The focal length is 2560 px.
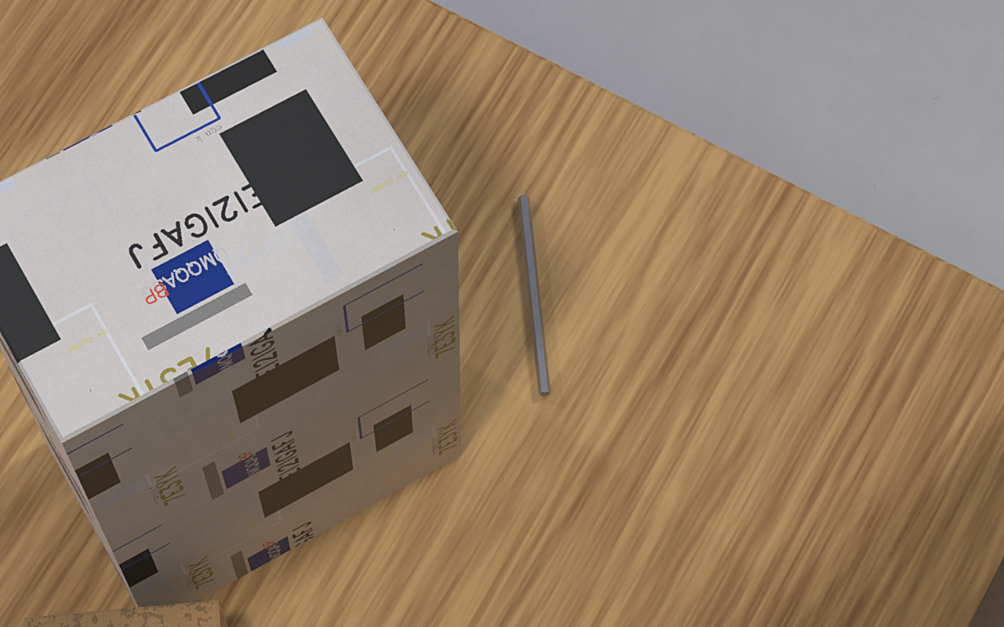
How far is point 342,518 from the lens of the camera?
0.737 m

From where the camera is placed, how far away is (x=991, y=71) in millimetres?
1848

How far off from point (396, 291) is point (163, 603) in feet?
0.509

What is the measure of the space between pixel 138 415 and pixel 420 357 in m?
0.094

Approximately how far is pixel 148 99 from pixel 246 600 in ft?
0.535

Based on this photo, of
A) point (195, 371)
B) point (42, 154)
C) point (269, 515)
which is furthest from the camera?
point (42, 154)

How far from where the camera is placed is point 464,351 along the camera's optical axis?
0.760m

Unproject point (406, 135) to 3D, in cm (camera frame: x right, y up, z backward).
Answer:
(-2.9, 5.4, -78.6)

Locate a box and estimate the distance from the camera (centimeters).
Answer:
(234, 317), 58.5 centimeters

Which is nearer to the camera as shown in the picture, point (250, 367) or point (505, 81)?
point (250, 367)

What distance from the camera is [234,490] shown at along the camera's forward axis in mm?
665

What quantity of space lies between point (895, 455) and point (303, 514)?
175mm

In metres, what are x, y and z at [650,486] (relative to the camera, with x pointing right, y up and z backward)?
(0.043, -0.050, -0.745)

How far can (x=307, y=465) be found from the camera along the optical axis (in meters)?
0.680

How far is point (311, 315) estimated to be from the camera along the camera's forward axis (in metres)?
0.590

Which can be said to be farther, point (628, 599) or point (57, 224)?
point (628, 599)

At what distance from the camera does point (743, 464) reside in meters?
0.748

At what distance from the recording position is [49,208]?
0.595 m
